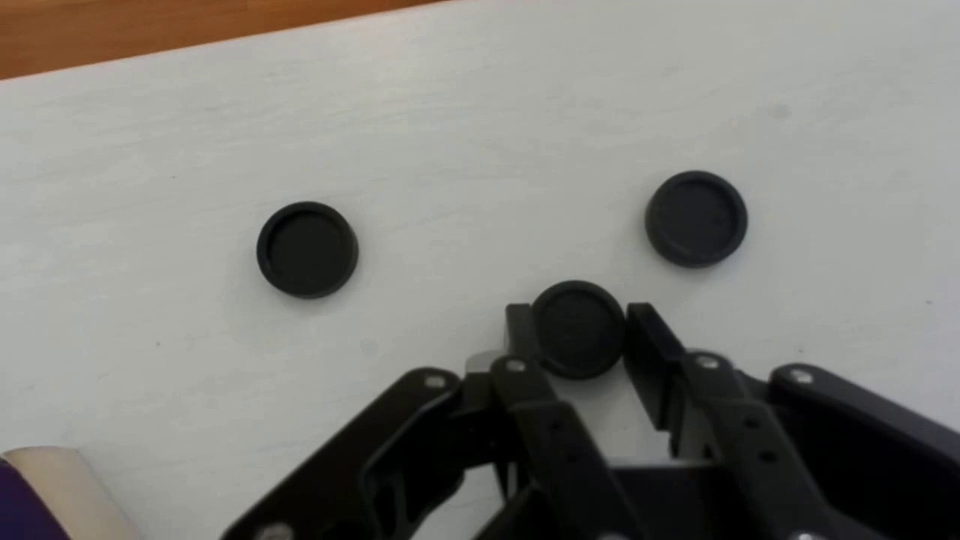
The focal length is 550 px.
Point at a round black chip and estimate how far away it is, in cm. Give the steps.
Pixel: (578, 313)
Opposite edges: (572, 281), (589, 377)
Size in pixels = sqrt((589 - 572)^2 + (377 - 281)^2) = 97 px
Real size: about 3.0 cm
Distance = focal length * real size / size in pixels = 550 * 3.0 / 97 = 17.0 cm
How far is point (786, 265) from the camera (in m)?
0.18
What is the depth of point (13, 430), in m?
0.18
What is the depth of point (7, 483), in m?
0.14
